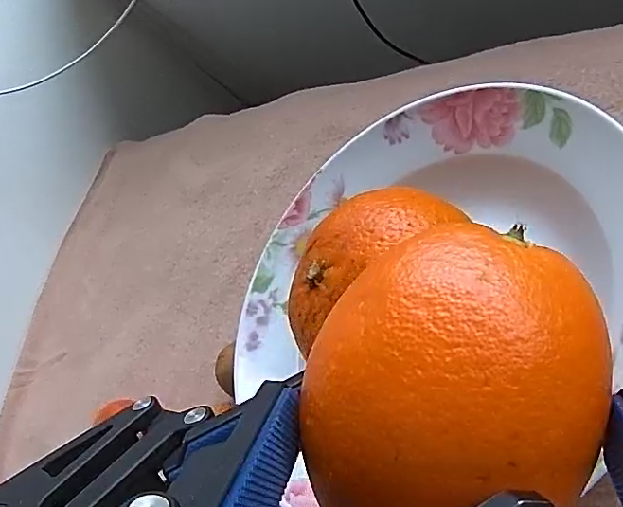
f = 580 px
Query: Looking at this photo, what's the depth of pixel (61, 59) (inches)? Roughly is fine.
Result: That's 21 in.
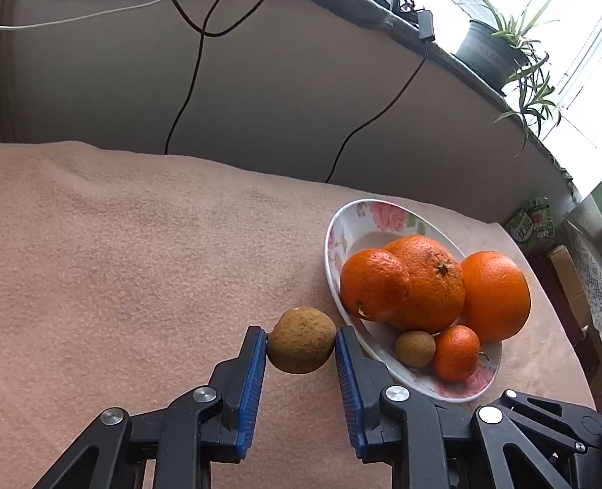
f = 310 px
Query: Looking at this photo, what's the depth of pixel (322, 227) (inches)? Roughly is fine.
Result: That's 10 in.
